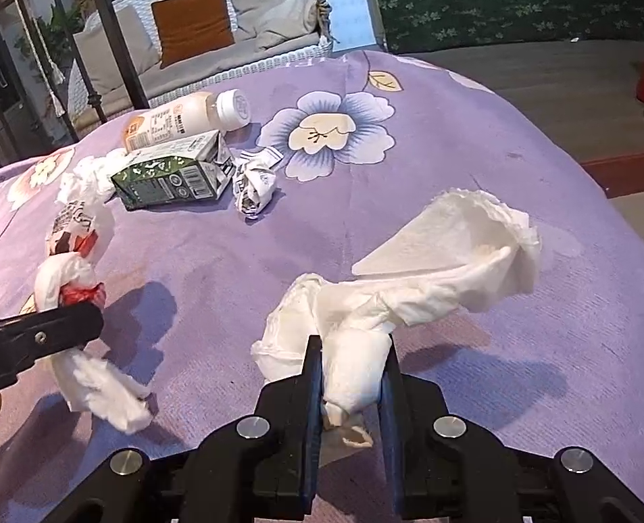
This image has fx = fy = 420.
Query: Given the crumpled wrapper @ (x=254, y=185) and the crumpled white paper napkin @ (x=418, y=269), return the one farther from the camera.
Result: the crumpled wrapper
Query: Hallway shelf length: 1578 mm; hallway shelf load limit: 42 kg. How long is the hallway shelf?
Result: 1578 mm
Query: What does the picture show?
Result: A black gripper holds a crumpled white tissue over a table with a purple floral cover, with a bottle, a carton and other crumpled litter nearby.
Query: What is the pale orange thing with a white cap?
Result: A plastic bottle
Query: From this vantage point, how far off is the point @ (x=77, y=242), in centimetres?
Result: 17.6 centimeters
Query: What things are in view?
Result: A bottle, a small box, crumpled papers and wrappers, a purple flowered cloth, black grippers, and a cushioned seat are in view.
